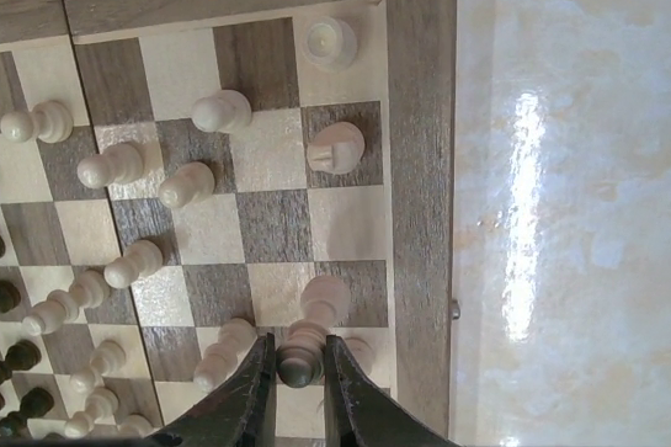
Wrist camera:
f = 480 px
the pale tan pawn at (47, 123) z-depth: 18.7cm.
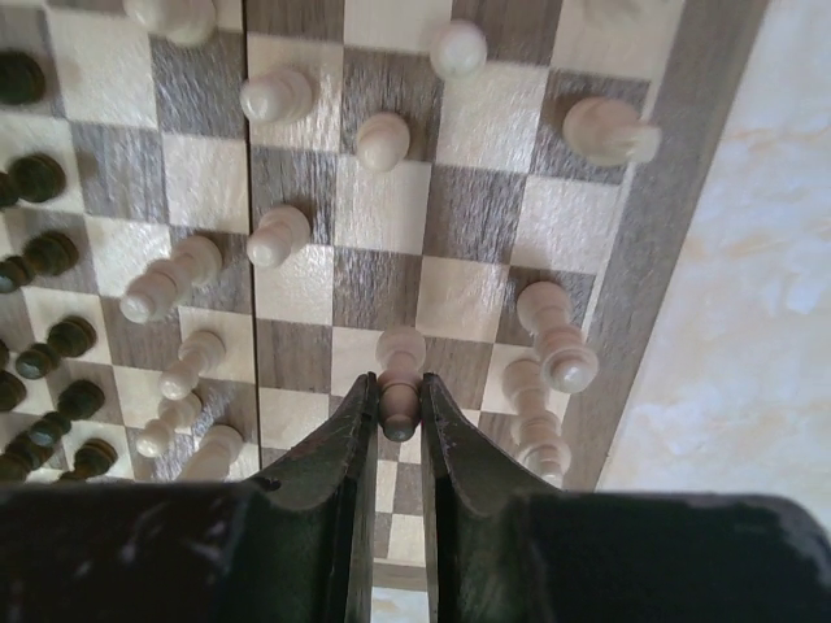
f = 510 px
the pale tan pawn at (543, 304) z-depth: 16.5cm.
